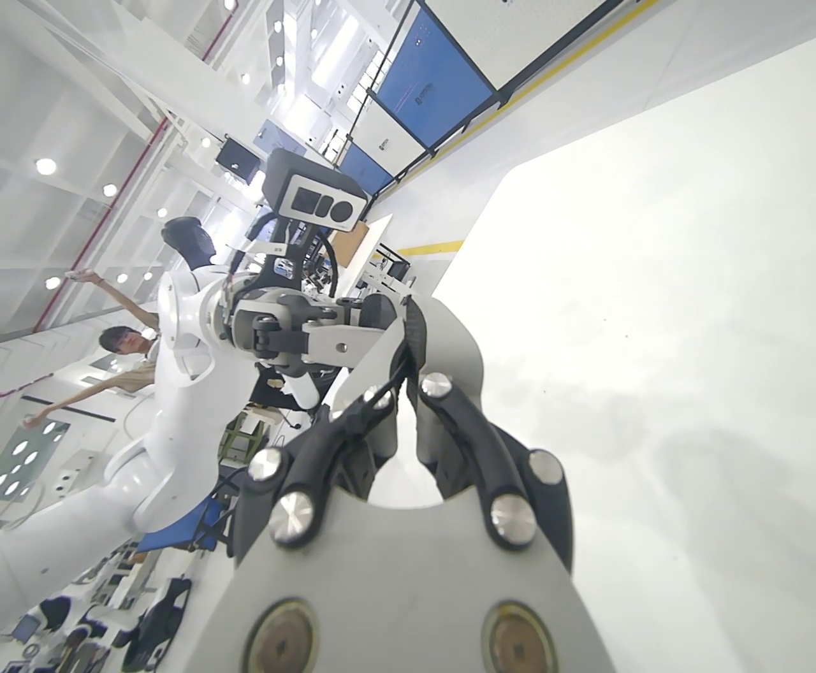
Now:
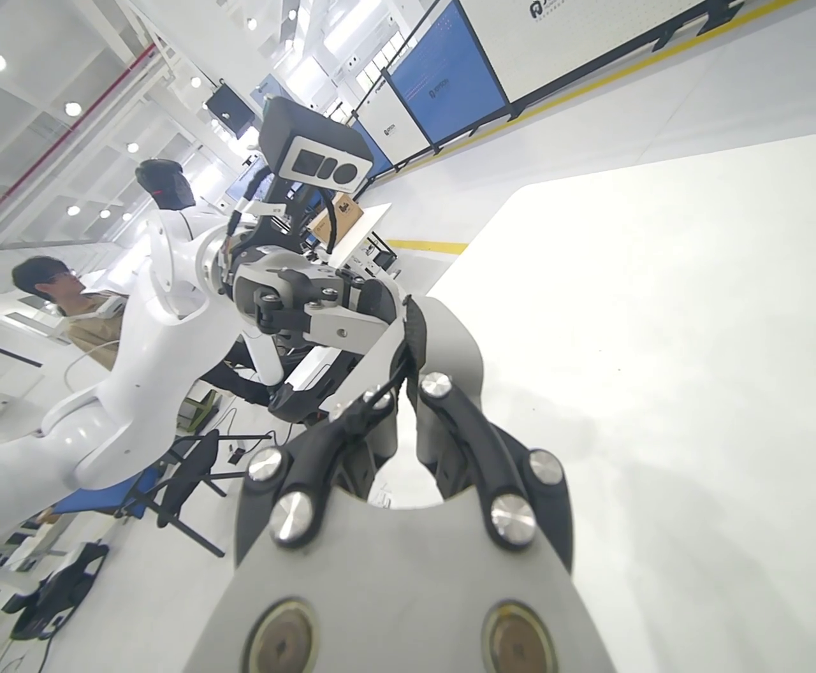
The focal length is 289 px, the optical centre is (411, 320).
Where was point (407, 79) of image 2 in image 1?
[392, 93]
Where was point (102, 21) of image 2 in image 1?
[119, 108]
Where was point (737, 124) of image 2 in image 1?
[745, 52]
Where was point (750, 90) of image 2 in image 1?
[752, 14]
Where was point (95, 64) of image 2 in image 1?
[122, 146]
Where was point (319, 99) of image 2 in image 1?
[316, 132]
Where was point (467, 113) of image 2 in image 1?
[456, 110]
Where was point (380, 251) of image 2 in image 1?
[393, 262]
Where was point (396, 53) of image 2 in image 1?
[378, 70]
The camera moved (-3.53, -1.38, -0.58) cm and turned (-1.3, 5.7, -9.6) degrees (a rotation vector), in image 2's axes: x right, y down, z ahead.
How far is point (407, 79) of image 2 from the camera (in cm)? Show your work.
Same point in image 1: (392, 93)
Lens distortion: small
Without the rotation = (392, 93) rotated by (1.3, -5.7, 9.6) degrees = (402, 79)
Disparity in x = 402 - 407 = -5 px, too small to triangulate
Estimated depth ≈ 311.3 cm
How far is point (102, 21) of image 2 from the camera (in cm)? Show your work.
Same point in image 1: (119, 108)
Lens distortion: too large to triangulate
Estimated depth ≈ 332.6 cm
